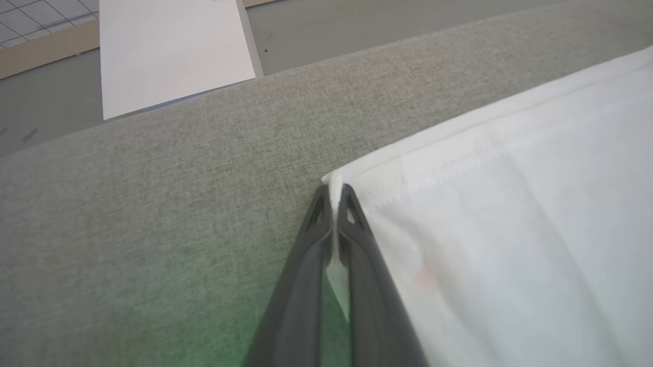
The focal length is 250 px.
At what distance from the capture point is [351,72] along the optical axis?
113 millimetres

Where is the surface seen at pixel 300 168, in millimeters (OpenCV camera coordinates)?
(-9, -2, 97)

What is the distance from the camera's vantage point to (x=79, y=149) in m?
0.103

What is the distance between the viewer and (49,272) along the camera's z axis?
8.7 centimetres

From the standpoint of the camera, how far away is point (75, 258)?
88 millimetres

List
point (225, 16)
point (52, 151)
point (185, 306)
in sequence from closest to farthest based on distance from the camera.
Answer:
point (185, 306)
point (52, 151)
point (225, 16)

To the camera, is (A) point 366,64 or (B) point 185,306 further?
(A) point 366,64

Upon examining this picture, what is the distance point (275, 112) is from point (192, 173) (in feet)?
0.133

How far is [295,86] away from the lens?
110 mm

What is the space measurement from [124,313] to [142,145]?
6.4cm

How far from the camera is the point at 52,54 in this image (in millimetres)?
508

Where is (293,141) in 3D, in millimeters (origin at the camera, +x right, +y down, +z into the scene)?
(-13, -13, 101)

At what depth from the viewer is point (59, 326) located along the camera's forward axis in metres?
0.082

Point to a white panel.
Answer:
(173,51)

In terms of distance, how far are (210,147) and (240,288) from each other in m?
0.055

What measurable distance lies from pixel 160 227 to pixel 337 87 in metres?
0.090

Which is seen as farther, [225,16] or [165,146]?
[225,16]

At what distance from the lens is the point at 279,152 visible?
0.324 ft
